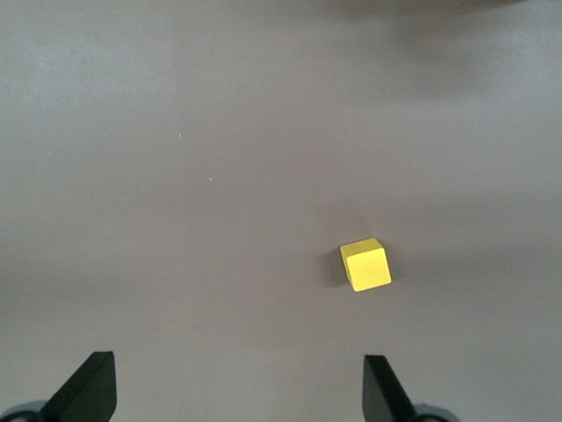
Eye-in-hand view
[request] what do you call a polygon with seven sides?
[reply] a heptagon
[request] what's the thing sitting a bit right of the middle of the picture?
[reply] it's a small yellow block.
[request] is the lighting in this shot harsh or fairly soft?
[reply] it's fairly soft, with blurry-edged shadows on the surface.
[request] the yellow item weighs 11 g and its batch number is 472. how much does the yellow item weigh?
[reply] 11 g
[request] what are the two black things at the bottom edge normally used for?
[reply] gripping and picking things up
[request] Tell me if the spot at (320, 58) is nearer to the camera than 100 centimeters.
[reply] Yes
